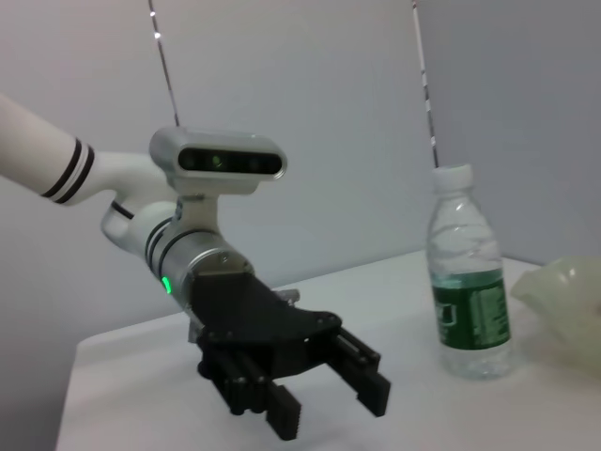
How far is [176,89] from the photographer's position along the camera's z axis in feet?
2.694

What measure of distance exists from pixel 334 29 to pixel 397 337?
50.5 centimetres

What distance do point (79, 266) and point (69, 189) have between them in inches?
14.62

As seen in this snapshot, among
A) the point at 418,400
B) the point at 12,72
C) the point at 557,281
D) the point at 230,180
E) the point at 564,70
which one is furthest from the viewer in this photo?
the point at 12,72

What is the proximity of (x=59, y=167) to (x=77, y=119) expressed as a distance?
0.361 metres

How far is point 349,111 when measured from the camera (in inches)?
35.22

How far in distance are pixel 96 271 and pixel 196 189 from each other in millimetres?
486

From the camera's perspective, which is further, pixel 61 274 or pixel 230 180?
pixel 61 274

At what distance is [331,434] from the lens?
433mm

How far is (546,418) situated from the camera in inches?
15.92

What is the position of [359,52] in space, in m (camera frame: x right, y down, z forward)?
(0.081, -0.272, 0.889)

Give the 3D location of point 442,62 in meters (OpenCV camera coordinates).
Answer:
(0.206, -0.249, 0.868)

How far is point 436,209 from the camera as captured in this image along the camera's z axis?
470 mm

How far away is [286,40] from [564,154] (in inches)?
16.81

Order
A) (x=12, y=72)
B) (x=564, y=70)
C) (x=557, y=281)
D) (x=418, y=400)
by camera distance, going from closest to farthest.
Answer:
(x=418, y=400) < (x=557, y=281) < (x=564, y=70) < (x=12, y=72)

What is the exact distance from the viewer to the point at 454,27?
0.824m

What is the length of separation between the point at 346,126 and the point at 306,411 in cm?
52.6

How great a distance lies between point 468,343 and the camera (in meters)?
0.464

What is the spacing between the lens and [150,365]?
2.116 ft

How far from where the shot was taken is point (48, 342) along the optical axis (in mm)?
807

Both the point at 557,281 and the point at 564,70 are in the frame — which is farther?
the point at 564,70

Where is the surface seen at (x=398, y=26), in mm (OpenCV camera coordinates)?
(145, -316, 903)

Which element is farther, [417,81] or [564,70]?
[417,81]
